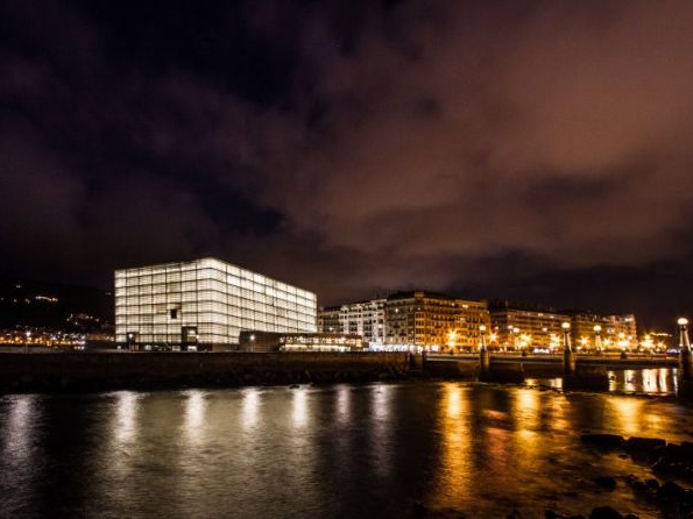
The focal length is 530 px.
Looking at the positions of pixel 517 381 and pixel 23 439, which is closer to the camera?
pixel 23 439

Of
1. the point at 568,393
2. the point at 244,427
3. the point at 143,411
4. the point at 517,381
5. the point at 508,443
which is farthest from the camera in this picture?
the point at 517,381

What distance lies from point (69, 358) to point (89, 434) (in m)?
29.0

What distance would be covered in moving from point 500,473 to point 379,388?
41.5 metres

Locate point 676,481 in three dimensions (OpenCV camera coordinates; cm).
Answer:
(1122, 757, 1802)

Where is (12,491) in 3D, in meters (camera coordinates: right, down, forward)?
(-11.69, 8.14, 18.57)

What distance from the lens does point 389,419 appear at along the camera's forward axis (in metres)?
35.6

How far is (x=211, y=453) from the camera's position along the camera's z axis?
24.8m

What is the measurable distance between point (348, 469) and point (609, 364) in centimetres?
5473

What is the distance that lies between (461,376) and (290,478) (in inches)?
2491

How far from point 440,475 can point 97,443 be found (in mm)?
17323

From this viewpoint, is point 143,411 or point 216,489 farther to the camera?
point 143,411

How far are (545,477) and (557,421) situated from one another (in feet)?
51.4

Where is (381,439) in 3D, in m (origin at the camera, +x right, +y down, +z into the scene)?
(1.87, 9.64, 28.33)

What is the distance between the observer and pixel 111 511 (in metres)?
16.4

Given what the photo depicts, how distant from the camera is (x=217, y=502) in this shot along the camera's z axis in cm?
1747

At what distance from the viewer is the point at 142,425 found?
105ft

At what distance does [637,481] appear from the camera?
17817 mm

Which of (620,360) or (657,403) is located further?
(620,360)

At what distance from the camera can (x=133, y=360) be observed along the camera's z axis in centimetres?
5839

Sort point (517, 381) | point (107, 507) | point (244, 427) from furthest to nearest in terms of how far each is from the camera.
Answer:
point (517, 381) > point (244, 427) > point (107, 507)

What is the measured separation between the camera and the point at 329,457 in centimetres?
2396

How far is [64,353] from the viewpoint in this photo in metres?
55.3
